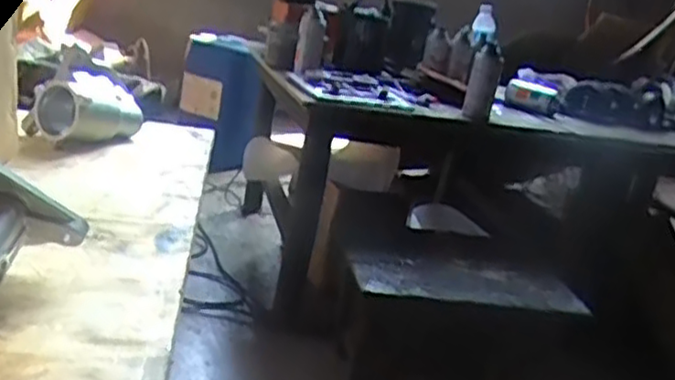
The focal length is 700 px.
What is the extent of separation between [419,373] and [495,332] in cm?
14.8

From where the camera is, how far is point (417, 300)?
114.5cm

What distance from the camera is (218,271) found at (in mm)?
1716

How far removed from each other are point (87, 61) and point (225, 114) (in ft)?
5.34

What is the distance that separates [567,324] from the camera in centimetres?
120.2

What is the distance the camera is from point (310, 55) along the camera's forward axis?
1655mm

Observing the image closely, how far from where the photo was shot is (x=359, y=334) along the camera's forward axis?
1.20 metres

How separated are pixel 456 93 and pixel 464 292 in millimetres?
591

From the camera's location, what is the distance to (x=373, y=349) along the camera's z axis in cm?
120.2

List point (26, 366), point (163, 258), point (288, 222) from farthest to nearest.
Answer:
point (288, 222) > point (163, 258) > point (26, 366)

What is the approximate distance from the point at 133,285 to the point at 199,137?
53.2cm

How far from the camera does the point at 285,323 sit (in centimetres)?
150.8

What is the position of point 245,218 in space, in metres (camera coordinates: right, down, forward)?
(-0.274, 0.086, 2.090)

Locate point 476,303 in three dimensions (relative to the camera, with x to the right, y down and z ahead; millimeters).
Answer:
(235, 193, 1191)

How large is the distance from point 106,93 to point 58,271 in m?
0.43

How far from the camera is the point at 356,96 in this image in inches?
57.57

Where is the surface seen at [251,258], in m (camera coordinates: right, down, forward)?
(-0.225, 0.177, 1.827)

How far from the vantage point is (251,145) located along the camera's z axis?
176.2cm

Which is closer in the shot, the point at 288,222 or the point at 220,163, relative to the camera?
the point at 288,222

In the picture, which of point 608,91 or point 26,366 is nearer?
point 26,366

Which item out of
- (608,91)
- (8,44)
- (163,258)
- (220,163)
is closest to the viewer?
(163,258)

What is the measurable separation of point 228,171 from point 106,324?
6.420 feet

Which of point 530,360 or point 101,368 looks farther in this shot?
point 530,360
